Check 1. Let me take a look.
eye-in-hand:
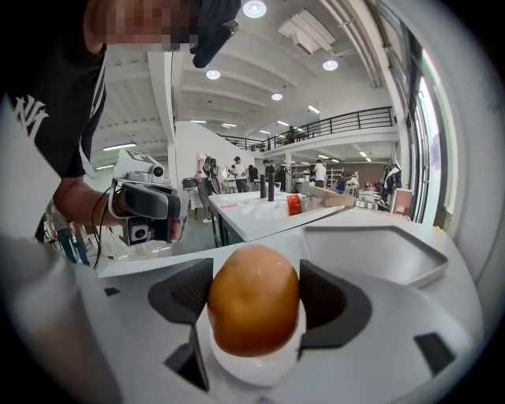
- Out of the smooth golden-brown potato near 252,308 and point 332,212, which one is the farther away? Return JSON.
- {"value": "point 332,212"}
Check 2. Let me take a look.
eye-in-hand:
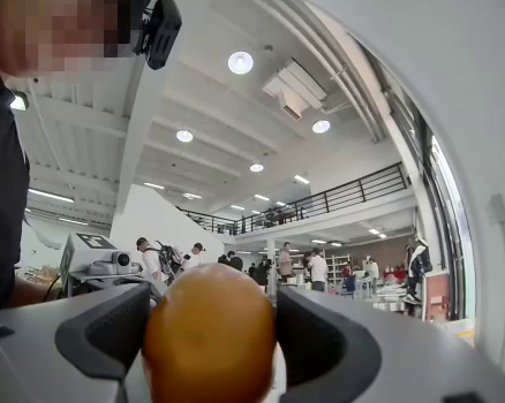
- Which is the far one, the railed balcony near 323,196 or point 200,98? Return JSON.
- {"value": "railed balcony near 323,196"}
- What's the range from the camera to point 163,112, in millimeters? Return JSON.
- {"value_mm": 4452}
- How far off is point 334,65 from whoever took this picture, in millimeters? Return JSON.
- {"value_mm": 3176}
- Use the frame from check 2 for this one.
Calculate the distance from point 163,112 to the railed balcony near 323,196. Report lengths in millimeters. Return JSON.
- {"value_mm": 5929}
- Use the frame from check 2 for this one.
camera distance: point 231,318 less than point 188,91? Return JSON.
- {"value": true}
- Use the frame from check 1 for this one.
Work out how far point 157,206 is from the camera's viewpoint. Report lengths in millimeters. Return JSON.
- {"value_mm": 104}
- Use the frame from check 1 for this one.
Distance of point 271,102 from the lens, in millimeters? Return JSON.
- {"value_mm": 5148}
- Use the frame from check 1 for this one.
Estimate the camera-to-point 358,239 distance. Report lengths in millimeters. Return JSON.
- {"value_mm": 259}
